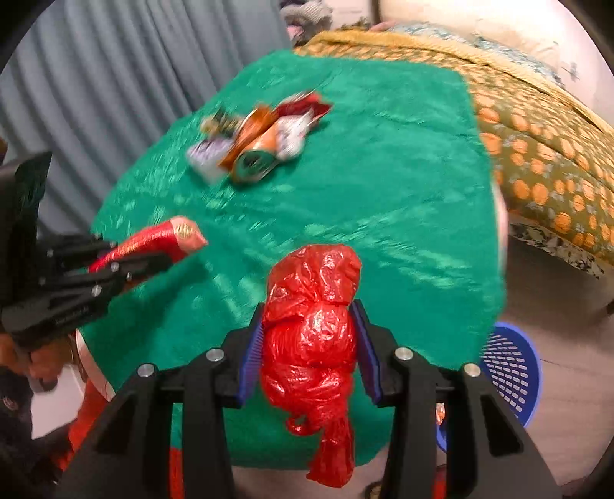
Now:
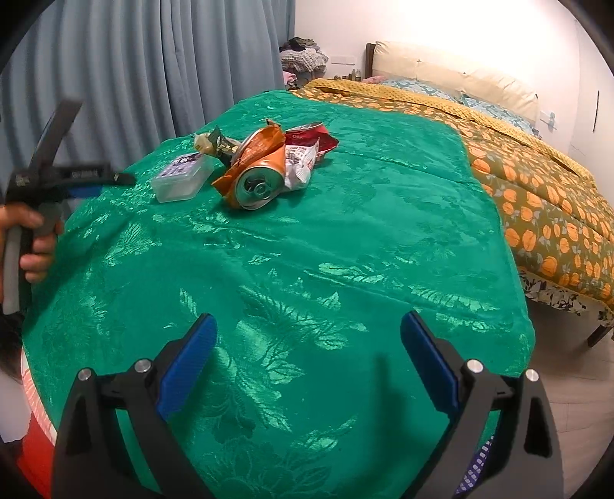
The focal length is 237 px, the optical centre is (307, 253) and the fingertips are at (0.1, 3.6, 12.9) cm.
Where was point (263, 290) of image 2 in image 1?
[259, 252]
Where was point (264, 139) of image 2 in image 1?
[255, 121]
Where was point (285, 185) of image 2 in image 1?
[278, 158]
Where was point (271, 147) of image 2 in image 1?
[263, 127]
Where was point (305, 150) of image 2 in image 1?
[298, 120]
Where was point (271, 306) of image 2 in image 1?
[266, 264]
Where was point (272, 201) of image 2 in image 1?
[270, 172]
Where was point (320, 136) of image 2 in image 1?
[312, 104]
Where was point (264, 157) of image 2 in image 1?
[257, 138]
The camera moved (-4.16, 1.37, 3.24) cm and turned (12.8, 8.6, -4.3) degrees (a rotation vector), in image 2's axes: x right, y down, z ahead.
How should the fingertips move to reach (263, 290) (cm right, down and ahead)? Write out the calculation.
Match in image 1: (259, 252)
Lens distortion: small
With the camera's turn undone = (259, 252) rotated by (-12.8, -8.6, 4.3) degrees = (217, 302)
Disparity in x = 217 − 263 = -46 px
Pixels from centre = 217 − 307 = -90 px
Depth = (focal length × move right − pixels from centre × move ahead) / disparity = (237 × (-4.16) − (-90) × 3.24) / (-46) = (-985.92 − (-291.6)) / (-46) = -694.32 / (-46) = 15.1 cm
Right of the camera = (x − centre x) × depth / focal length = (263 − 307) × 15.1 / 237 = -2.8 cm
Down from the camera = (y − centre y) × depth / focal length = (290 − 253) × 15.1 / 237 = 2.4 cm
From the fingertips = (right, down, depth) − fingertips = (-2.8, 2.4, 15.1) − (0.1, 3.6, 12.9) = (-2.9, -1.2, 2.2) cm
If I closed now, would that point be between the fingertips? no
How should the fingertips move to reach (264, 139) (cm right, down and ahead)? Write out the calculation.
Match in image 1: (255, 121)
Lens distortion: too large to triangulate
Estimated depth ≈ 20.9 cm
Right of the camera ≈ -4.2 cm
Down from the camera ≈ -11.2 cm
From the fingertips = (right, down, depth) − fingertips = (-4.2, -11.2, 20.9) − (0.1, 3.6, 12.9) = (-4.3, -14.8, 8.0) cm
If I closed now, would that point be between the fingertips? no
